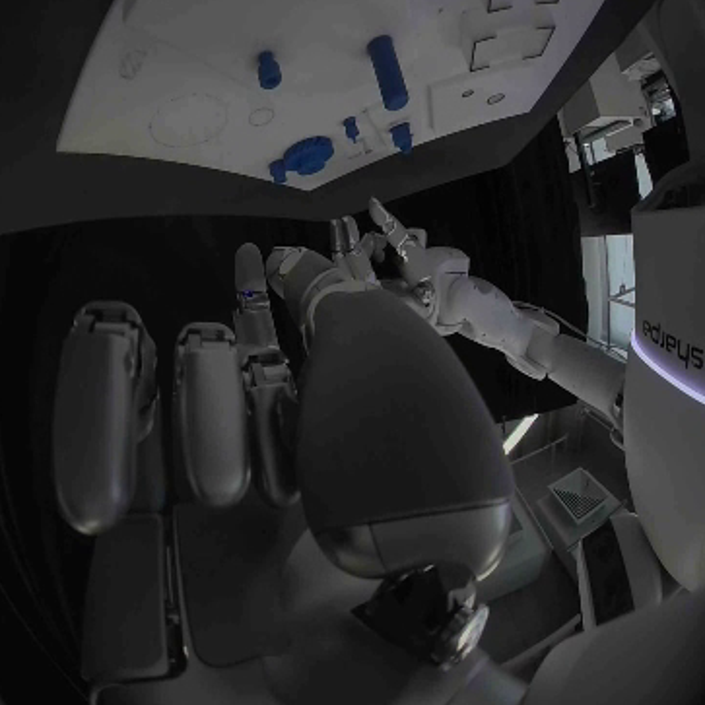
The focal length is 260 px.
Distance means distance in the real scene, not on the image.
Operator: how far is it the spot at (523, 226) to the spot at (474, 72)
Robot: Looks like 54.0 in.
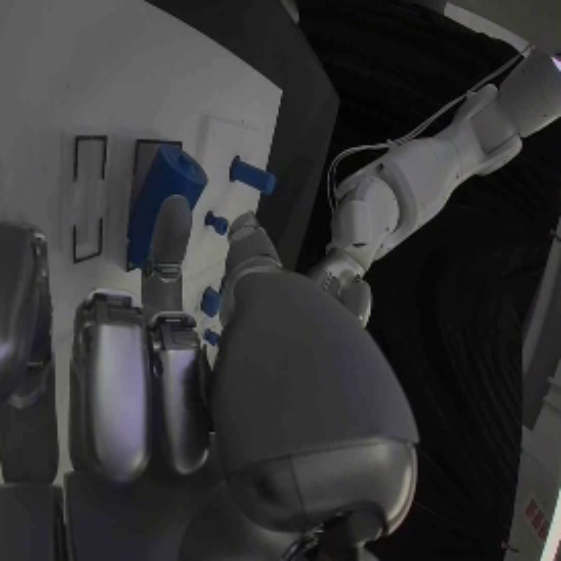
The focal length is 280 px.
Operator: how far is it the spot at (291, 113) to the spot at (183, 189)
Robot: Looks like 11.8 in.
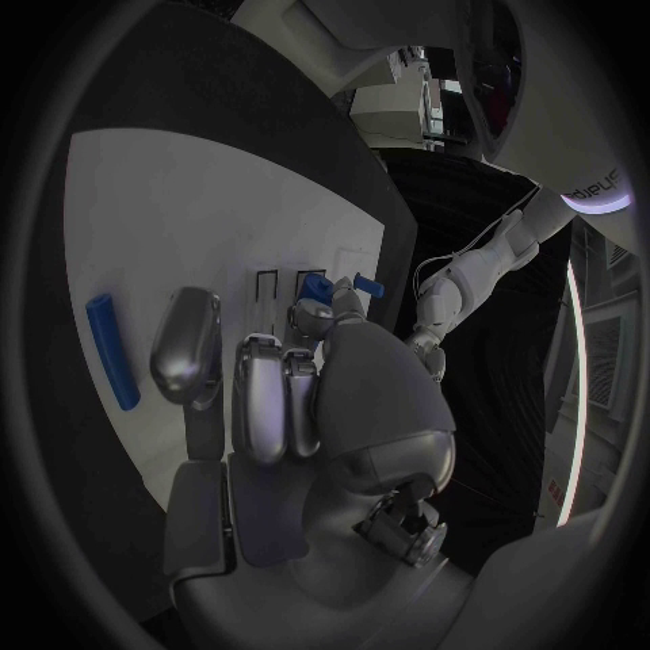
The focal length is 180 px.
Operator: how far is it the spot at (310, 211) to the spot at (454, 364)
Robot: Looks like 38.6 in.
